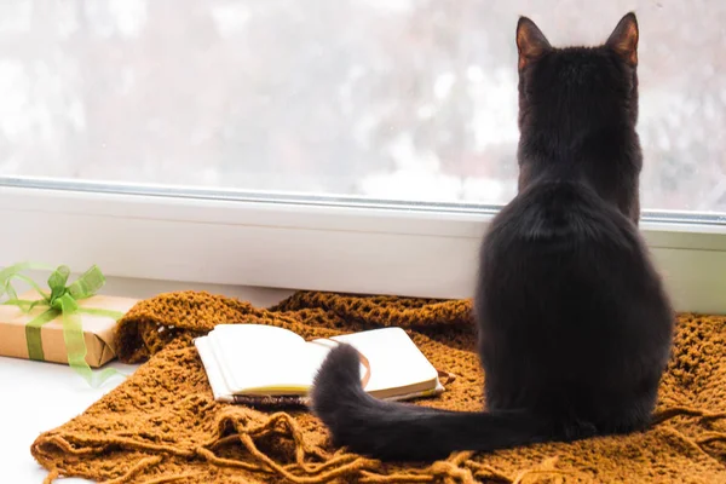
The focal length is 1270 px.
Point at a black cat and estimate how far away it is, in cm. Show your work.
Location: (547, 278)
Edges: (474, 449), (634, 17)
Size in pixels = sqrt((634 - 474)**2 + (449 - 17)**2) = 461 px
Physical size ~ 43.3 cm
Distance = focal length * physical size / size in pixels = 1270 * 43.3 / 461 = 119.3 cm
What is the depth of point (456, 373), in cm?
142.3
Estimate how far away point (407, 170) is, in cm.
158.2
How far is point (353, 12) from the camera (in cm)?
154.5
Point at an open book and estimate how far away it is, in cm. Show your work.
Location: (299, 363)
Edges: (202, 361), (434, 368)
Size in pixels = sqrt((434 - 202)**2 + (368 - 361)**2) = 232 px
Physical size ~ 24.9 cm
Distance = focal length * physical size / size in pixels = 1270 * 24.9 / 232 = 136.3 cm
